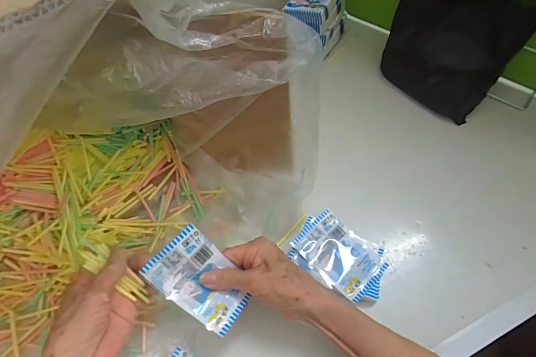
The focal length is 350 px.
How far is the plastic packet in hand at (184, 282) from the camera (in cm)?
35.0
